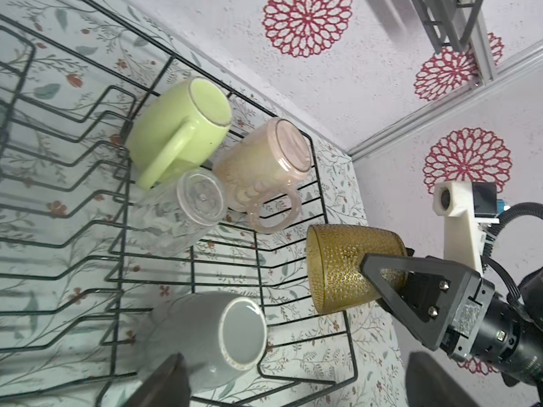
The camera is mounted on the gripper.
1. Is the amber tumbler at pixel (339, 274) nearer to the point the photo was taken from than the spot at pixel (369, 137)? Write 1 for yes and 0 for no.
1
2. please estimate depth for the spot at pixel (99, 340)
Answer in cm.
29.4cm
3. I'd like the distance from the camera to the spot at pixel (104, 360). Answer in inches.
11.5in
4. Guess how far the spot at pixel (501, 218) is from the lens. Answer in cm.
24.3cm
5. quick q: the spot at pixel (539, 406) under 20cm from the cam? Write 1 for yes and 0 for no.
0
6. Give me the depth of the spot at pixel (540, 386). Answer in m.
0.234m
